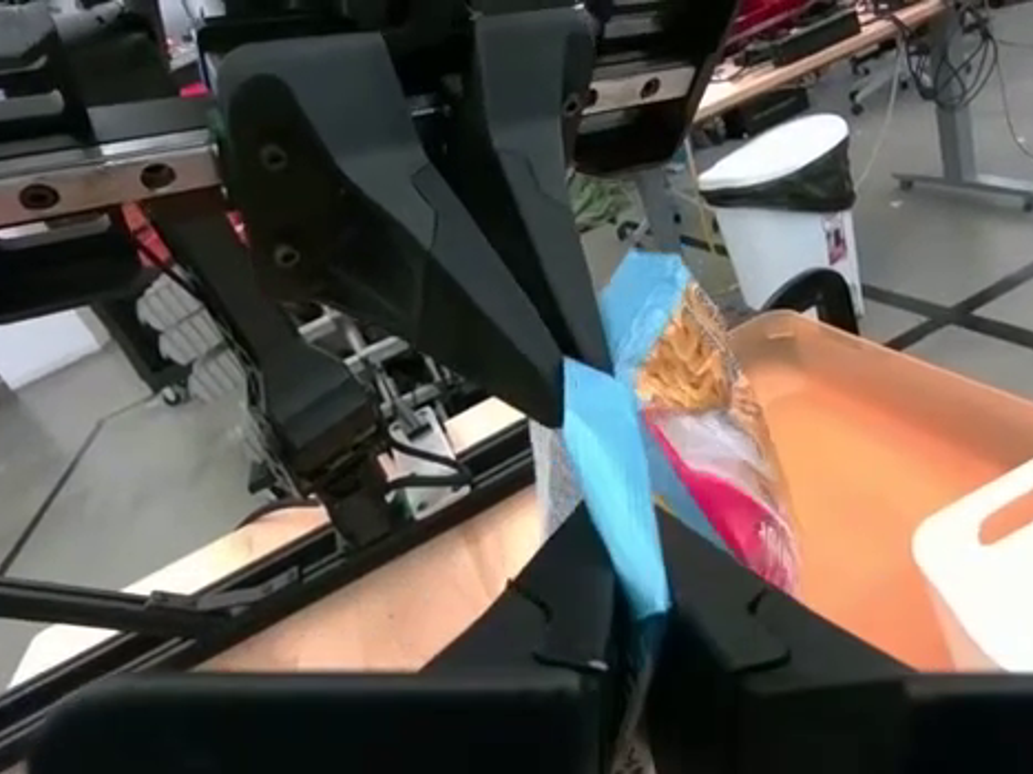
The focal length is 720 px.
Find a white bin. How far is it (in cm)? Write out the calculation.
Position in the image: (777, 189)
Opposite edges: (720, 223), (850, 213)
Apparent span = sqrt((850 - 720)**2 + (223 - 213)**2) = 130 px
Real span ~ 37.2 cm
Distance from the camera = focal length * real span / apparent span = 720 * 37.2 / 130 = 206.0 cm
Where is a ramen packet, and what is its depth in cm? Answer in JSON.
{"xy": [713, 465], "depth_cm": 12.2}
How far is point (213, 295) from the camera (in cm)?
46.6
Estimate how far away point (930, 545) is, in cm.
28.7
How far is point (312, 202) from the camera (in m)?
0.141
